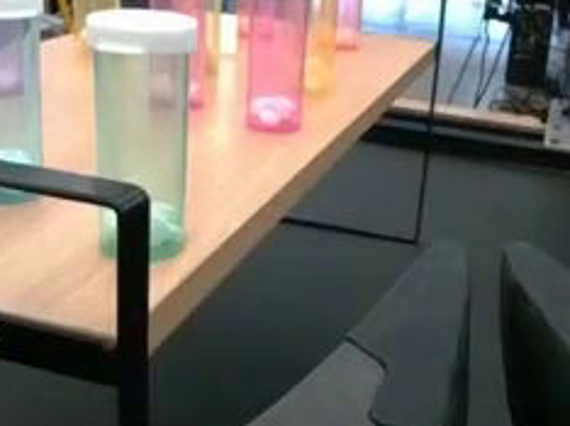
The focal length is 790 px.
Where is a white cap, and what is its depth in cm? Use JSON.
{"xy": [159, 32], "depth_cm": 19.7}
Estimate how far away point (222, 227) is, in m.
0.23
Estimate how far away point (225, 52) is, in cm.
45.4
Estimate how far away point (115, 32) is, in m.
0.19
